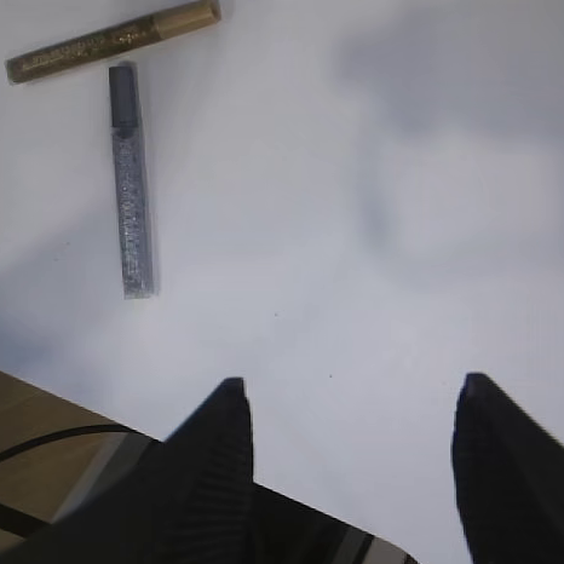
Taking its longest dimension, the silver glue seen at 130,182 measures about thirteen centimetres.
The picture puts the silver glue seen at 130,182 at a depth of thirty-four centimetres.
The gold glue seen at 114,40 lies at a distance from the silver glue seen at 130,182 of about eight centimetres.
